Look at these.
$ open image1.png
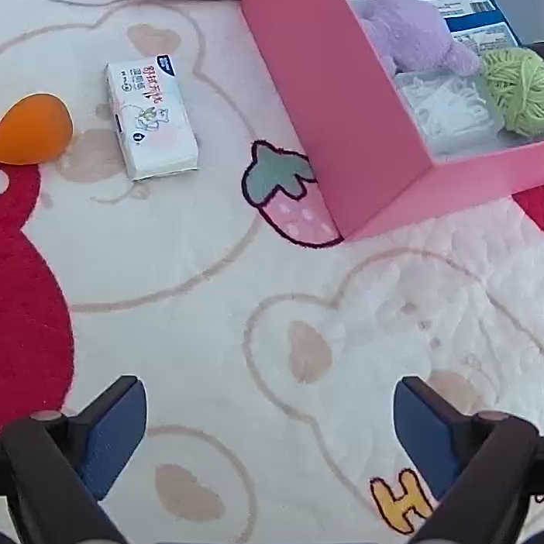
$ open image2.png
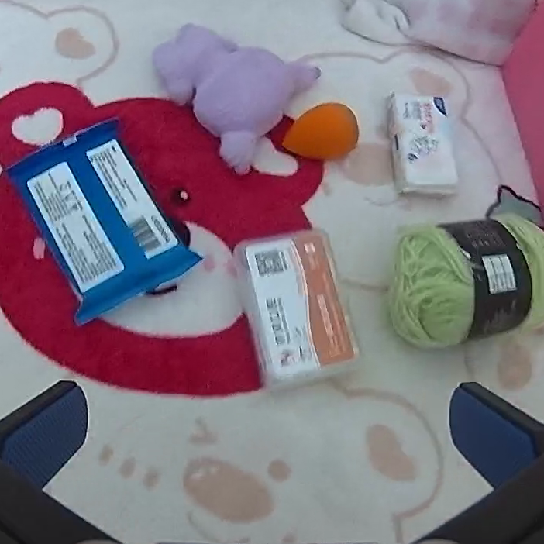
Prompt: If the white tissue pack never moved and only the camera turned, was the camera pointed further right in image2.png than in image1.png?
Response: no

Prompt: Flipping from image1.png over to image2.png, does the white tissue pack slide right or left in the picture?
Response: right

